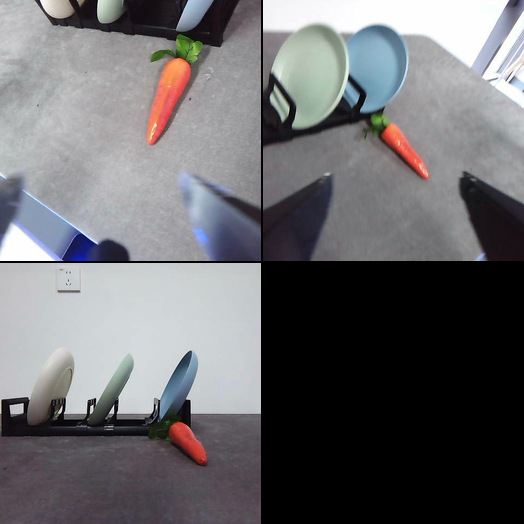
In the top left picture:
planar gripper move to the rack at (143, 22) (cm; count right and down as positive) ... 7.6, -9.3
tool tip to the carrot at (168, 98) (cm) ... 26.8
